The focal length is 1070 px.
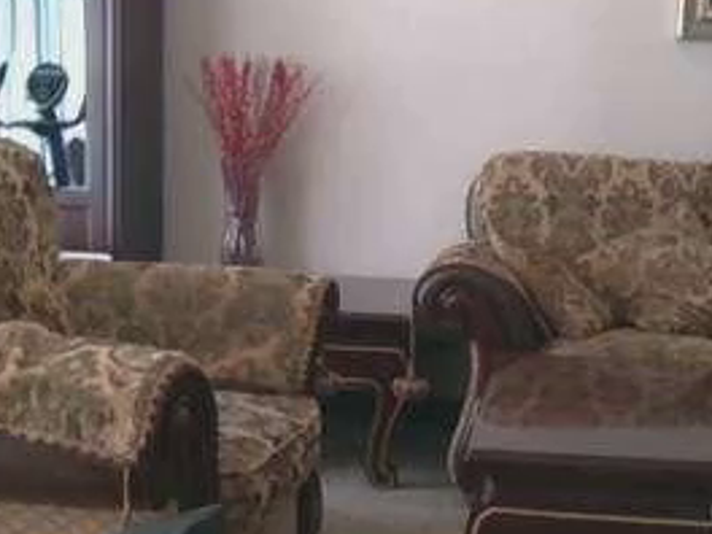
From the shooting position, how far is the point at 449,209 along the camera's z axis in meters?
3.763

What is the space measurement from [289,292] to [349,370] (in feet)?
2.185

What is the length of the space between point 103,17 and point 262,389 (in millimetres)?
1730

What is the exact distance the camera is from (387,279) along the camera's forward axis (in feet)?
12.319

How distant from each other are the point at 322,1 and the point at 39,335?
97.81 inches

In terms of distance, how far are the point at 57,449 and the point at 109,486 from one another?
0.083 meters

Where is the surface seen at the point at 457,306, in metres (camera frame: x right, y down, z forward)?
(0.273, 0.107, 2.850)

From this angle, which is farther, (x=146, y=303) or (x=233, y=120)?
(x=233, y=120)

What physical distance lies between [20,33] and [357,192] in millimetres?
1247

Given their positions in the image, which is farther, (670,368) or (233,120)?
(233,120)

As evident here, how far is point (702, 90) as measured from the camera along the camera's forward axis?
3.571 m

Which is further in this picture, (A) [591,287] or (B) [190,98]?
(B) [190,98]

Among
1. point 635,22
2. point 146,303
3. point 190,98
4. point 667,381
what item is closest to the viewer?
point 667,381

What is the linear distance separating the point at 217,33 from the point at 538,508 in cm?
261.4

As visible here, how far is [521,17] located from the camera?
11.991 feet

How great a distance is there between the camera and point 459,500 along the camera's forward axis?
284.6cm

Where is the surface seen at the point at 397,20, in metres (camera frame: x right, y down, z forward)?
(0.149, -0.861, 3.730)

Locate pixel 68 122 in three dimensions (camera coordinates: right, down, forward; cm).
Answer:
(-95.3, -47.9, 361.0)

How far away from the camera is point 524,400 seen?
78.23 inches

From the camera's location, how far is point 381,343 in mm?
2977

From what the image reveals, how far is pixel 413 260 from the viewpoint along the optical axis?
12.377 feet

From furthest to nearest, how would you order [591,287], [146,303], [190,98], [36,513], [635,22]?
[190,98] > [635,22] > [591,287] > [146,303] > [36,513]

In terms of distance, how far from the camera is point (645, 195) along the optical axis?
3332 millimetres
